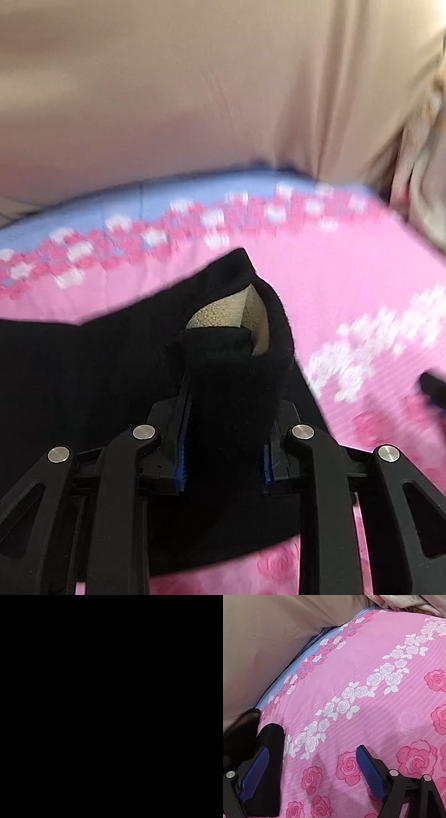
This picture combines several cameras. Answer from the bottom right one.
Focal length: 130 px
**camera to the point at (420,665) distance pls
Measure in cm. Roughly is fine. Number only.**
14

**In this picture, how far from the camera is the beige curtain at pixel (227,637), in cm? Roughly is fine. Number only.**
28

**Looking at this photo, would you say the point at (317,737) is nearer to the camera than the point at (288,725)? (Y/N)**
Y.

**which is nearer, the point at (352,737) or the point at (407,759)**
point at (407,759)

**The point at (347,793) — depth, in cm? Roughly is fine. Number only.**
11

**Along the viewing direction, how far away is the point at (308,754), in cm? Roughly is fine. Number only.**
18

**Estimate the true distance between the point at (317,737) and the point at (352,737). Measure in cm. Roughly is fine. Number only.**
6

